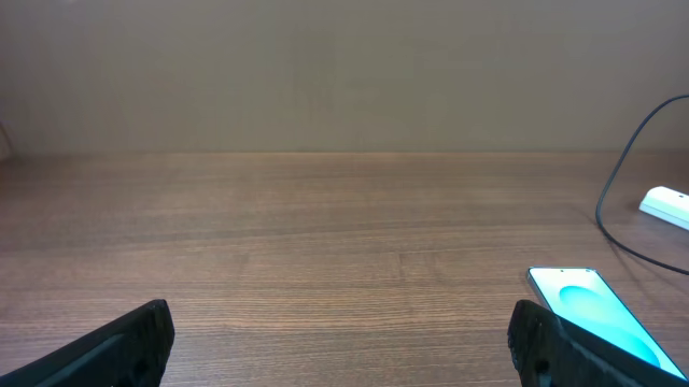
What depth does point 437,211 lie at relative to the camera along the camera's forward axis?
465 millimetres

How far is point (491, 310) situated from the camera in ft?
1.047

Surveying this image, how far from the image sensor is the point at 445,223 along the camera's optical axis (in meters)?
0.443

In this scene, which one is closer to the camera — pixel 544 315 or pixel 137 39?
pixel 544 315

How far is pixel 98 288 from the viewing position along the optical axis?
0.338 meters

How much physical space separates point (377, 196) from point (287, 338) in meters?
0.256

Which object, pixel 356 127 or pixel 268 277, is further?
pixel 356 127

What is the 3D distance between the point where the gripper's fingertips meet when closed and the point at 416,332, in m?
0.227

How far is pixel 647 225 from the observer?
444mm

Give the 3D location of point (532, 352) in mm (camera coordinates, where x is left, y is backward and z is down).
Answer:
(-46, -85, 39)

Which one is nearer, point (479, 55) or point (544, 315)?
point (544, 315)

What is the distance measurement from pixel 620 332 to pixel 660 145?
0.567 meters

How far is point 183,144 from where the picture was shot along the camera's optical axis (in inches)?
24.68

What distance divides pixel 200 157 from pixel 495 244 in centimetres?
48.9

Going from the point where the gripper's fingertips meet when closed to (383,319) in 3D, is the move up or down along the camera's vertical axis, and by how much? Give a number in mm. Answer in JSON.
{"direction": "down", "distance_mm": 77}

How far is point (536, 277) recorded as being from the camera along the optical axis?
1.135 feet

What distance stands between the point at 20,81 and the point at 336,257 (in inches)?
23.88

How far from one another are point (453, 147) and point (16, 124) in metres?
0.773

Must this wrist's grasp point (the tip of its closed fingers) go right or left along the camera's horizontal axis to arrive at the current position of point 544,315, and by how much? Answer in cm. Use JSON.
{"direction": "right", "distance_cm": 4.8}

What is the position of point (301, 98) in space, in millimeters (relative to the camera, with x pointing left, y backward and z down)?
(73, -592, -163)

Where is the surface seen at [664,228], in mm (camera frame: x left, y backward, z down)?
(-405, -437, 43)

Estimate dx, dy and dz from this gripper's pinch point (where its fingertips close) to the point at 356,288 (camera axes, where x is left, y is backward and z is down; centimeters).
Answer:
(-1.2, -24.7, 5.8)

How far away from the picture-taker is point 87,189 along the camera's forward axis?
0.510 metres

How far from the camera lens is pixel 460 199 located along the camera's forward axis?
0.494 metres

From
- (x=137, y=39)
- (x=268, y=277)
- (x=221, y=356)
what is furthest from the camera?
(x=137, y=39)

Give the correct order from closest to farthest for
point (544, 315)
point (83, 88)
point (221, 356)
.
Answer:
point (544, 315), point (221, 356), point (83, 88)

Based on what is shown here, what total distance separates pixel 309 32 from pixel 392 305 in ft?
1.402
